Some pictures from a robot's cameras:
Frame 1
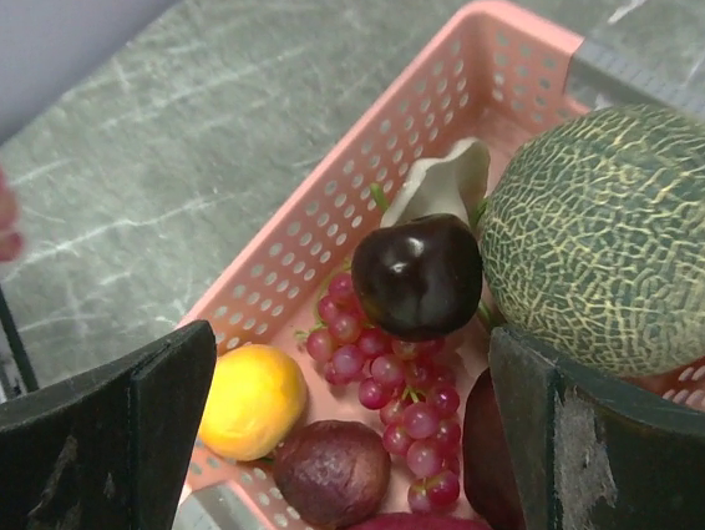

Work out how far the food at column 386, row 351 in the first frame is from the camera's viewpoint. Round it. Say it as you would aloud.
Twenty-seven centimetres
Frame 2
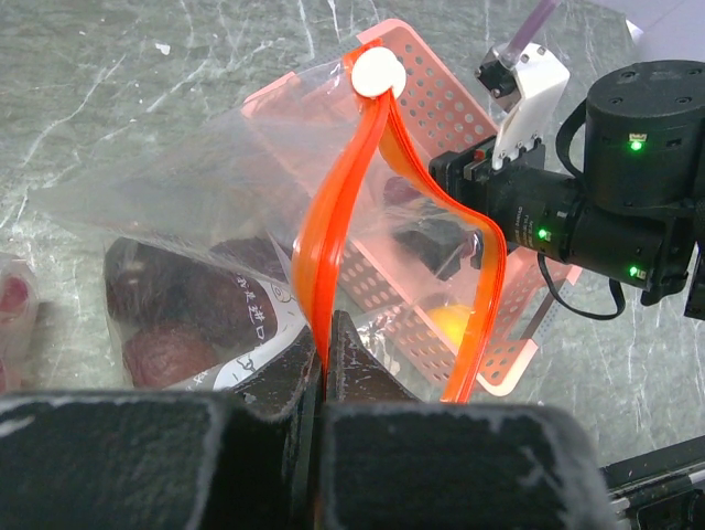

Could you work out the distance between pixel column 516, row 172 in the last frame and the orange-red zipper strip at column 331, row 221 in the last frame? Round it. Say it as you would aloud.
Twenty-three centimetres
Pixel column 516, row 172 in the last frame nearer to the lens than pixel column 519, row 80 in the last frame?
Nope
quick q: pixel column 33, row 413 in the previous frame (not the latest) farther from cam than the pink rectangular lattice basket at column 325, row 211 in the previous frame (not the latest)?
Nope
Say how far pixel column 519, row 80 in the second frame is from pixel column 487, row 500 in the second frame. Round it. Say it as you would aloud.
Twenty-eight centimetres
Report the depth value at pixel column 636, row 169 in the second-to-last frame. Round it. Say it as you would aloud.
Seventeen centimetres
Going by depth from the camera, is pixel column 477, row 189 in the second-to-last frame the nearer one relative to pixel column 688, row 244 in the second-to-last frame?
Nope
